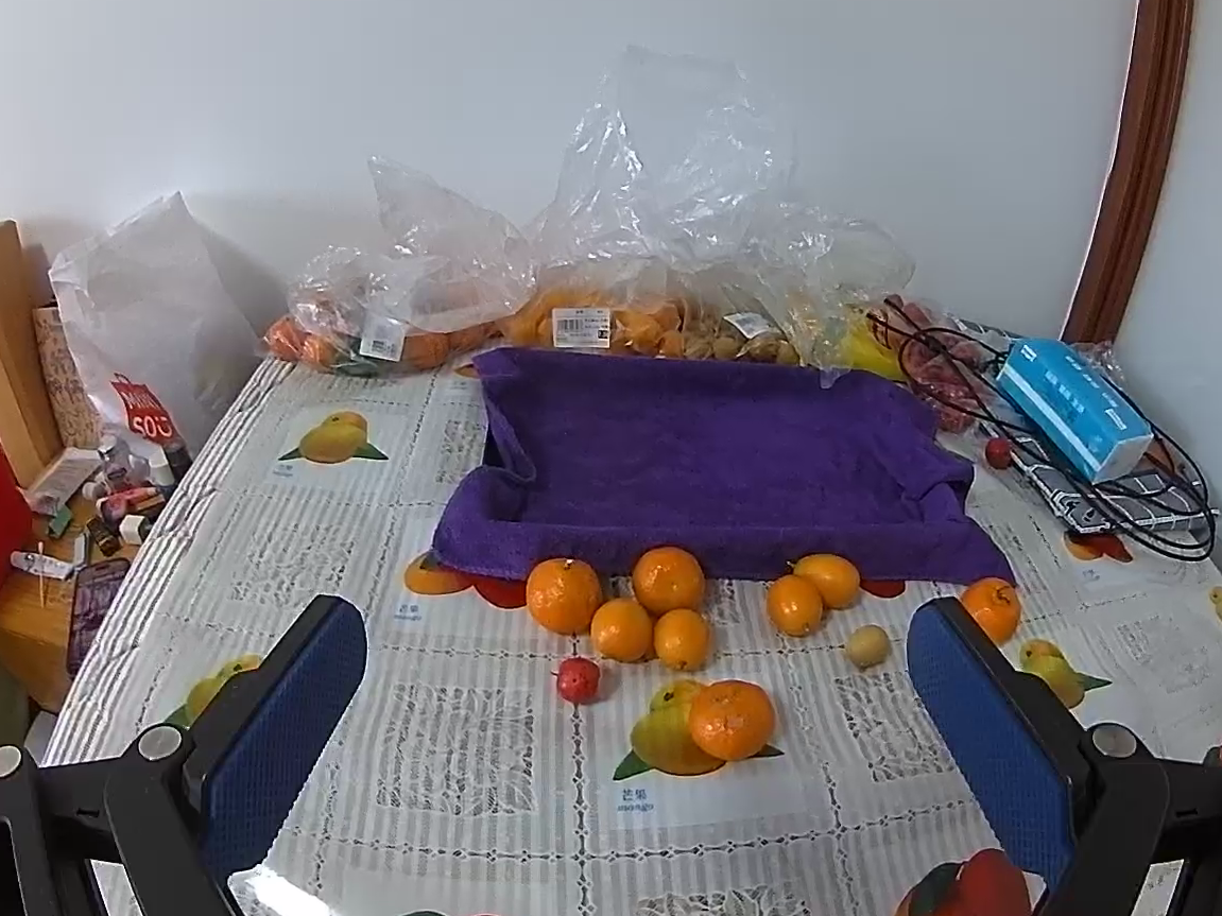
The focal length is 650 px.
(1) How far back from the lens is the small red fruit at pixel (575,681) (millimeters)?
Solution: Approximately 309 millimeters.
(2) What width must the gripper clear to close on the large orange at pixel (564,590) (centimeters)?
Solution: Around 4.1 centimeters across.
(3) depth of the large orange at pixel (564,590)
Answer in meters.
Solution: Depth: 0.340 meters.
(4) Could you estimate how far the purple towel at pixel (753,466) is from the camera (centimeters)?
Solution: It's roughly 49.2 centimeters from the lens.
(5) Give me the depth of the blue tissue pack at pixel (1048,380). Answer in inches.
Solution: I'd estimate 20.8 inches.
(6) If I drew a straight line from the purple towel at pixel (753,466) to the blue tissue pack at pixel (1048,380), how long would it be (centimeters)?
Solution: They're about 31.0 centimeters apart.
